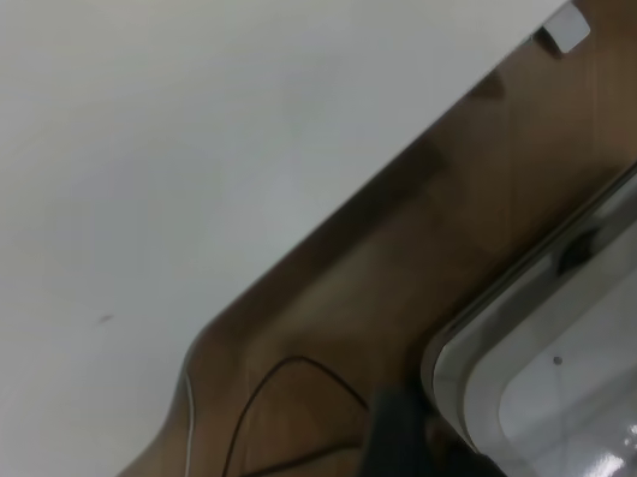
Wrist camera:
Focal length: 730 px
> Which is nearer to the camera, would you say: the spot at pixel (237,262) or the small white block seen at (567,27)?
the spot at pixel (237,262)
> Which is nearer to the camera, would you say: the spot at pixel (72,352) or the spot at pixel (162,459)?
the spot at pixel (72,352)
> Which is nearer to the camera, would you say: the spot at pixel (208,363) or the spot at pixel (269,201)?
the spot at pixel (269,201)
